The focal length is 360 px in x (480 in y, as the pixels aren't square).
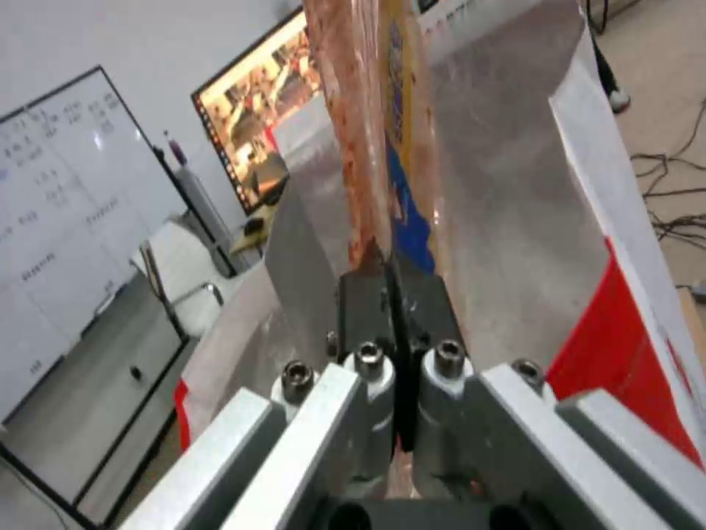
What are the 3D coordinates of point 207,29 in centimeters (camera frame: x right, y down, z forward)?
(-139.7, -171.5, 341.3)

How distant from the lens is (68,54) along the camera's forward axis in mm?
2427

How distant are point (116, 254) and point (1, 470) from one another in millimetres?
1077

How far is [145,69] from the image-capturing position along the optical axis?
2.868 m

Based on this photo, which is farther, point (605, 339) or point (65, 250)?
point (65, 250)

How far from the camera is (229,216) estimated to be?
3.233 meters

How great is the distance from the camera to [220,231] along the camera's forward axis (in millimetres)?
3204

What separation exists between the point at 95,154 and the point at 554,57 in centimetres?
297.0

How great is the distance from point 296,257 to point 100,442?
269.9 cm

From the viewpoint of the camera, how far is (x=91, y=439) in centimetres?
228.0

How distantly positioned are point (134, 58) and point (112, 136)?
1.895 ft

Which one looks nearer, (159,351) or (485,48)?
(485,48)

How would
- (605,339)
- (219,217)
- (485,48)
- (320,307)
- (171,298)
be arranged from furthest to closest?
(219,217) > (171,298) > (320,307) > (485,48) > (605,339)

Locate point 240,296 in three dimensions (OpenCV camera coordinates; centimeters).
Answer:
(-8.4, 1.7, 26.7)

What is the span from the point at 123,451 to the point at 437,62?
2.820 meters

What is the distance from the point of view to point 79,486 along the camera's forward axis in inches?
86.30

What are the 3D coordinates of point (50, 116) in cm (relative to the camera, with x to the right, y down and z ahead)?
(-194.8, -72.2, 226.9)

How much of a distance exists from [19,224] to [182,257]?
88.2 centimetres

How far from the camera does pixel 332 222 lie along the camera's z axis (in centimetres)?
37.8

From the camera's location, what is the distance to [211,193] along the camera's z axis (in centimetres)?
311.3

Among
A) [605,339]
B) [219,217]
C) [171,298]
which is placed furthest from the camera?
[219,217]

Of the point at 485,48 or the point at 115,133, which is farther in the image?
the point at 115,133

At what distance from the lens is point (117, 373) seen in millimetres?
2469
